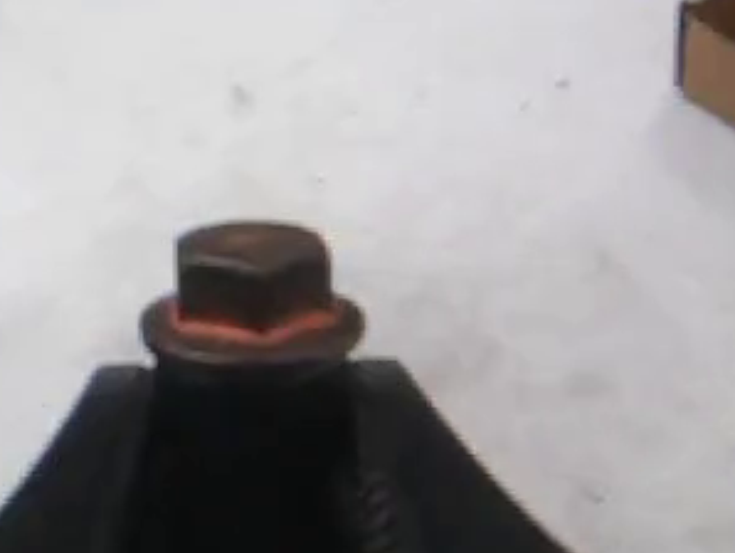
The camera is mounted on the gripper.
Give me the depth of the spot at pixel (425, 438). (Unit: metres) That's 0.10 m.
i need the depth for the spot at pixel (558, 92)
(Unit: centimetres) 42 cm or so.
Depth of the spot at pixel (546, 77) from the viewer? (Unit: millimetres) Its depth is about 424 mm.
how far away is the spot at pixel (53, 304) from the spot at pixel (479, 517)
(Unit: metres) Around 0.32 m.
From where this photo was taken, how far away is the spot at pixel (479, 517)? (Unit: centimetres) The camera is 9 cm from the spot at pixel (479, 517).
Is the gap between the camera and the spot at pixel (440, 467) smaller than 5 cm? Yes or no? No.
